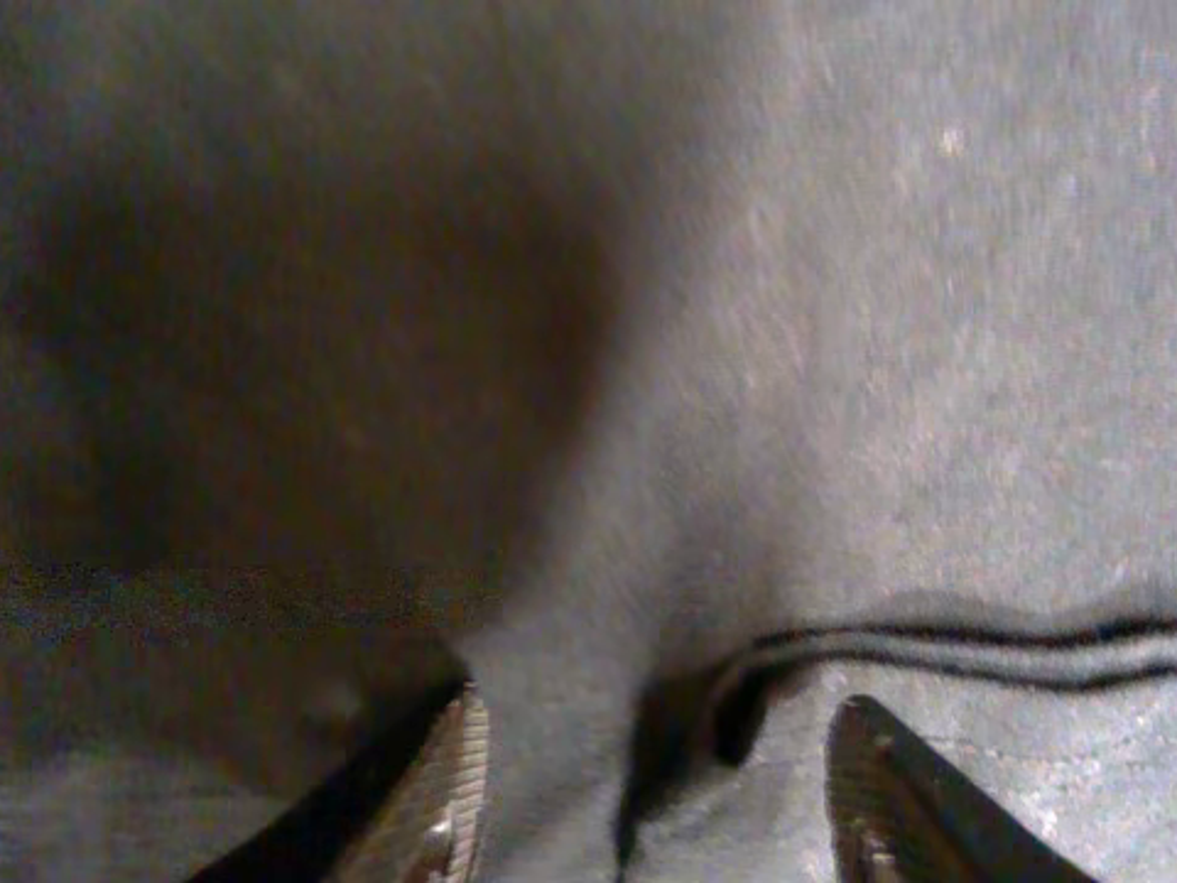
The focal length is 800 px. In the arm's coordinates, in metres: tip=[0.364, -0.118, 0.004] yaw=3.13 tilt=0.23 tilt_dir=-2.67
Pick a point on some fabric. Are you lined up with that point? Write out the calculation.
Fabric: pixel (810, 351)
Where the gripper would land: (640, 674)
Offset right in the picture ~ 0.021 m
Offset up in the picture ~ 0.042 m
Picture right, in the arm's axes = (cos(yaw), sin(yaw)) = (cos(3.13), sin(3.13)) = (-1.000, 0.012)
Picture up, in the arm's axes = (-sin(yaw), cos(yaw)) = (-0.012, -1.000)
Move = offset right * picture right + offset up * picture up = 0.021 * (-1.000, 0.012) + 0.042 * (-0.012, -1.000) = (-0.022, -0.042) m
Target = tip + move = (0.364, -0.118) + (-0.022, -0.042) = (0.342, -0.160) m
Length of the move = sqrt((-0.022)**2 + (-0.042)**2) = 0.047 m
Lined up (within 0.02 m)? 0.047 >= 0.02, so no
